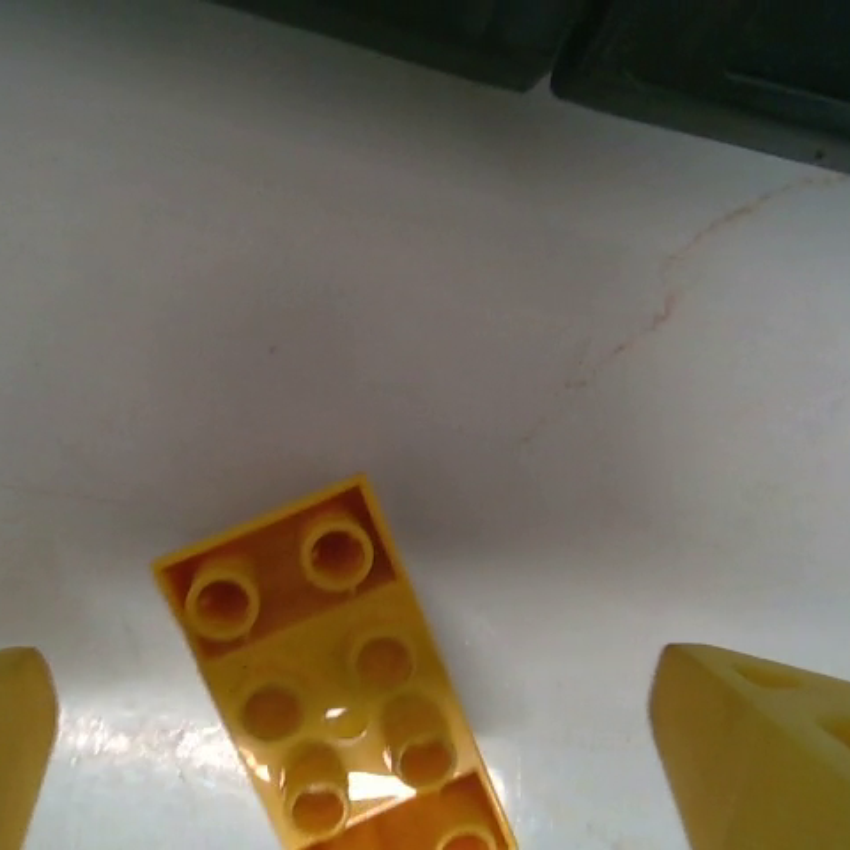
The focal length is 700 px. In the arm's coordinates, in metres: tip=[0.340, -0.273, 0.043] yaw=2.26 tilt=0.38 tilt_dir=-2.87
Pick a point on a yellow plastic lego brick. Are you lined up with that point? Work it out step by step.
Yellow plastic lego brick: at (324, 680)
Where the gripper would land: (348, 677)
Error right in the picture ≈ -0.003 m
Error up in the picture ≈ -0.001 m
Picture right, in the arm's axes = (cos(yaw), sin(yaw)) = (cos(2.26), sin(2.26)) = (-0.636, 0.772)
Picture up, in the arm's axes = (-sin(yaw), cos(yaw)) = (-0.772, -0.636)
Move = error right × picture right + error up × picture up = -0.003 × (-0.636, 0.772) + (-0.001) × (-0.772, -0.636) = (0.003, -0.002) m
Goal = tip + move = (0.340, -0.273) + (0.003, -0.002) = (0.343, -0.275) m
Length of the move = √(0.003² + (-0.002)²) = 0.004 m
Lined up (within 0.02 m)? 0.004 < 0.02, so yes
